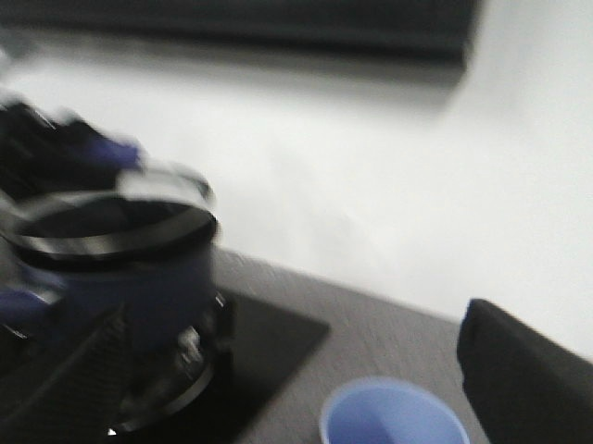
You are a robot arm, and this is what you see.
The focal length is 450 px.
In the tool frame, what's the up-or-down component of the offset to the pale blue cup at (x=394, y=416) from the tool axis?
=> Down: 6.3 in.
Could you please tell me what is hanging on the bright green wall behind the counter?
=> The wall is white, not green.
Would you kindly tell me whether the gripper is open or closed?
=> The gripper is open, with its two dark fingers spread wide apart.
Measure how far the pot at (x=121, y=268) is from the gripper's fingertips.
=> Approximately 9.9 in.
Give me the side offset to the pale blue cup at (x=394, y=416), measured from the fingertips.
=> Right: 2.5 in.
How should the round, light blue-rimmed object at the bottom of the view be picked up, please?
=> Gently, by its rim or sides.
